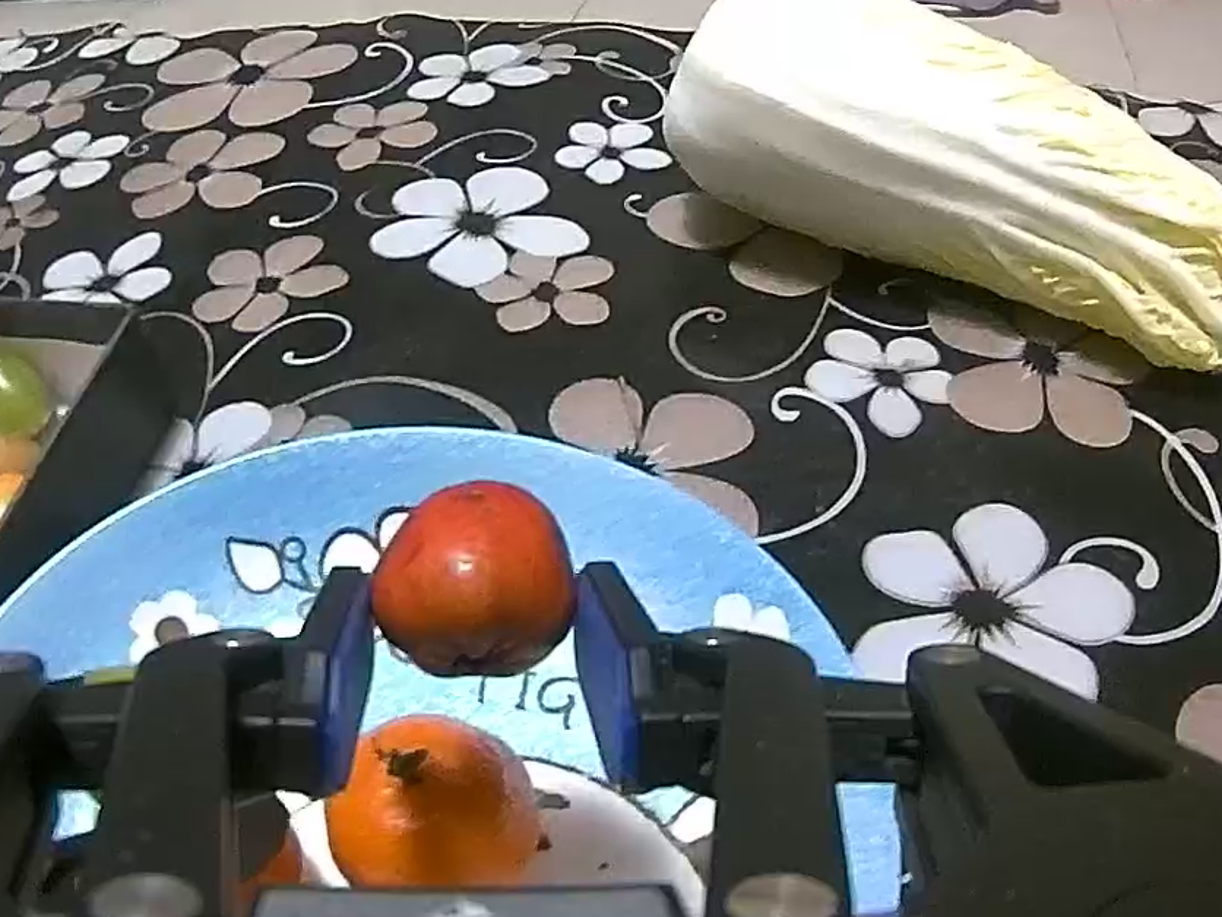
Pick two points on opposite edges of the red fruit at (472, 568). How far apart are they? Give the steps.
True size ~ 2.6 cm
Endpoints: (472, 481), (472, 674)
Size in the image = 674 - 481 = 193 px
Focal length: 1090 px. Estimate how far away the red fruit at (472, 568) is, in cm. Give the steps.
Distance = focal length * true size / size in the image = 1090 * 2.6 / 193 = 14.7 cm
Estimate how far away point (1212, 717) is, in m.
0.202
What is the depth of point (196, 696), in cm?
8.6
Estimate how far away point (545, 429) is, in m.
0.310
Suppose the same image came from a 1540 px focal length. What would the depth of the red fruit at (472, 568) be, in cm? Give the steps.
Distance = focal length * true size / size in the image = 1540 * 2.6 / 193 = 20.7 cm
